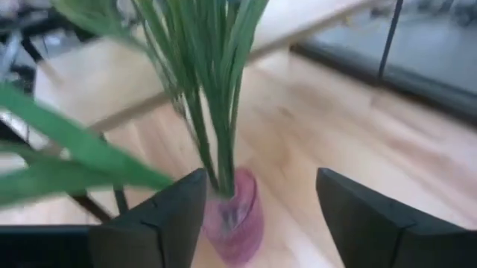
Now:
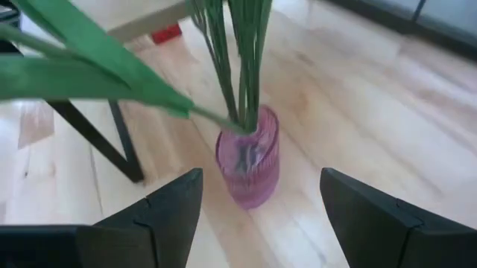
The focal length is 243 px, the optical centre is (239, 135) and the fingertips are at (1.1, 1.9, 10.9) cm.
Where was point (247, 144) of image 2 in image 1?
[229, 209]
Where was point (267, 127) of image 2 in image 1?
[245, 190]
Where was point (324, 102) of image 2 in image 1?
[305, 155]
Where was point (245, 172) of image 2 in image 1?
[229, 233]
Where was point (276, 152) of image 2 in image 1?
[256, 212]
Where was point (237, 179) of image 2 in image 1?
[221, 240]
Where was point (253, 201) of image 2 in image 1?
[239, 258]
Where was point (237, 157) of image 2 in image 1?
[220, 220]
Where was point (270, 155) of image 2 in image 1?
[251, 215]
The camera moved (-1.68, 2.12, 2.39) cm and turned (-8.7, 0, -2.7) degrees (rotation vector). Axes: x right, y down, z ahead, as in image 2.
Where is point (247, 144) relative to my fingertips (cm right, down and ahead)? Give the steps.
In image 1: (229, 209)
Lens distortion: small
Corrected for the turn = (229, 209) rotated by (8.7, 0, 2.7) degrees = (227, 170)
Shift in y = 170 − 144 = 26 px
Pixels from centre = 170 − 135 = 35 px
Depth = (focal length × move down − pixels from centre × move ahead) ÷ shift = (243 × 2.12 − 35 × 2.39) ÷ 26 = (515.16 − 83.65) ÷ 26 = 431.51 ÷ 26 = 16.6 cm
Right of the camera = (x − centre x) × depth ÷ focal length = (247 − 239) × 16.6 ÷ 243 = 0.5 cm
Down from the camera = (y − centre y) × depth ÷ focal length = (144 − 135) × 16.6 ÷ 243 = 0.6 cm
From the fingertips = (right, down, depth) − fingertips = (0.5, 0.6, 16.6) − (1.1, 1.9, 10.9) = (-0.6, -1.3, 5.7) cm
Is that point where the fingertips would close? no
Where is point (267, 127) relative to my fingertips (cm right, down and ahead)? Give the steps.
In image 1: (245, 190)
Lens distortion: small
Corrected for the turn = (245, 190) rotated by (8.7, 0, 2.7) degrees = (243, 152)
Shift in y = 152 − 127 = 25 px
Pixels from centre = 152 − 135 = 17 px
Depth = (focal length × move down − pixels from centre × move ahead) ÷ shift = (243 × 2.12 − 17 × 2.39) ÷ 25 = (515.16 − 40.63) ÷ 25 = 474.53 ÷ 25 = 19.0 cm
Right of the camera = (x − centre x) × depth ÷ focal length = (267 − 239) × 19.0 ÷ 243 = 2.2 cm
Down from the camera = (y − centre y) × depth ÷ focal length = (127 − 135) × 19.0 ÷ 243 = -0.6 cm
From the fingertips = (right, down, depth) − fingertips = (2.2, -0.6, 19.0) − (1.1, 1.9, 10.9) = (1.1, -2.5, 8.1) cm
Is that point where the fingertips would close? no
